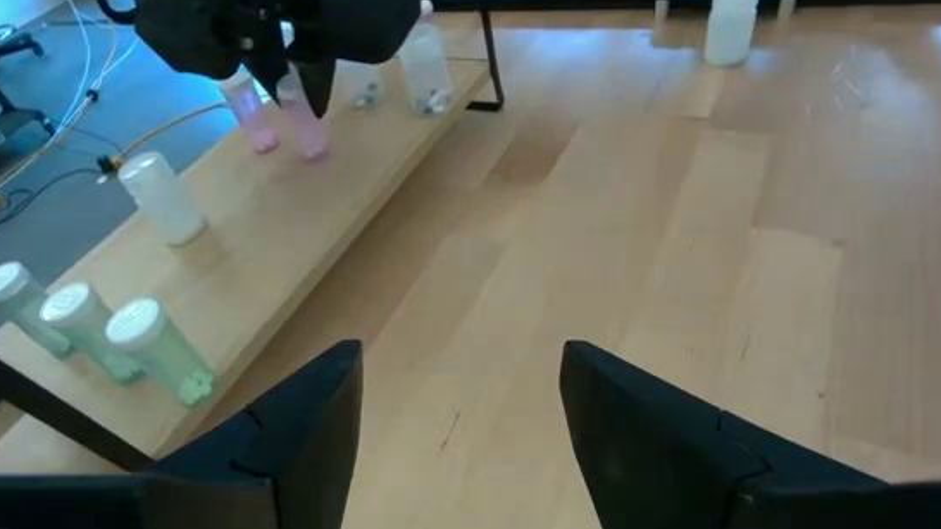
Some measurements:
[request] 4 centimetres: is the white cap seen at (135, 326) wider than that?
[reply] No
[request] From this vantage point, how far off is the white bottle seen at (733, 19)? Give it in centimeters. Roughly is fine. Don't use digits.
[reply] Forty-four centimetres
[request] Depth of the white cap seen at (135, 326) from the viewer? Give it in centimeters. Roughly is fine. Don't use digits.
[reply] Twenty-six centimetres
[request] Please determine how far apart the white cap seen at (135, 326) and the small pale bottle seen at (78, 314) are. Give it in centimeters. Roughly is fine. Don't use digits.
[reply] Five centimetres
